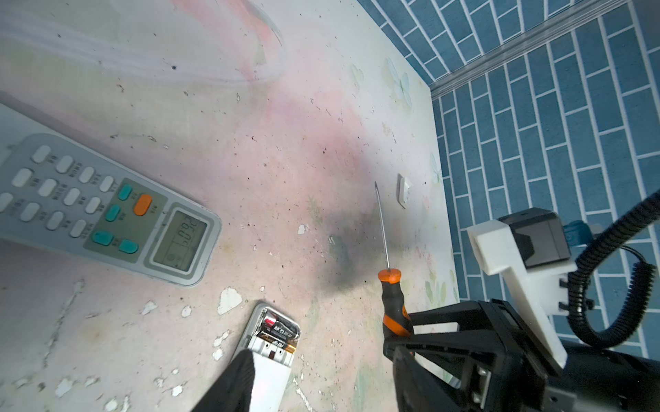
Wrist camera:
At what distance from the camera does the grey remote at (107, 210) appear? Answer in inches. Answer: 5.3 inches
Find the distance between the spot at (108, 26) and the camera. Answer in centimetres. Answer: 16.0 centimetres
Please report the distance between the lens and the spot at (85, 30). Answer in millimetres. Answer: 151 millimetres
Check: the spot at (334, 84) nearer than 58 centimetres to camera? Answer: yes
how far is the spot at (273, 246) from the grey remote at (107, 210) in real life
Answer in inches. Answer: 5.0 inches
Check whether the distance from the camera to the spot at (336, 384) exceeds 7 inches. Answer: yes
